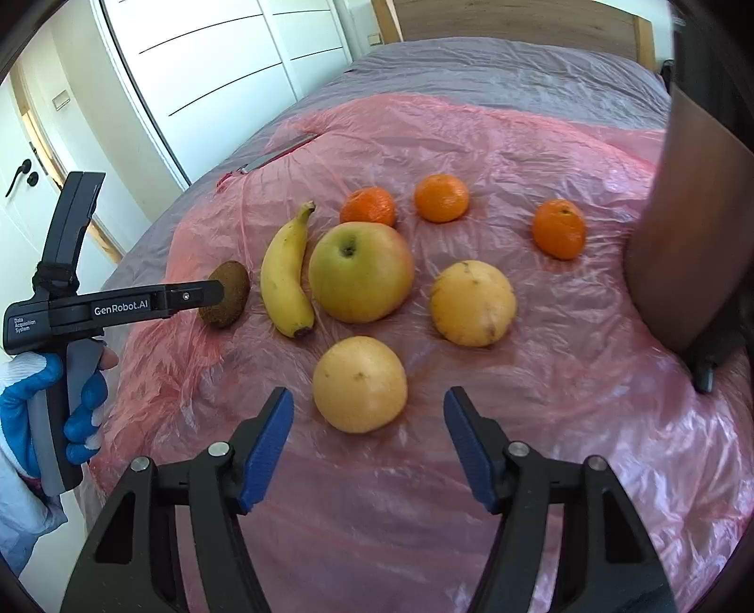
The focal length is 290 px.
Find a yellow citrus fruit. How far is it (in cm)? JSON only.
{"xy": [361, 385], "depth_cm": 13.6}
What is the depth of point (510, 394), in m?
0.131
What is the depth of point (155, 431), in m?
0.160
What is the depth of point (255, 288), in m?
0.241
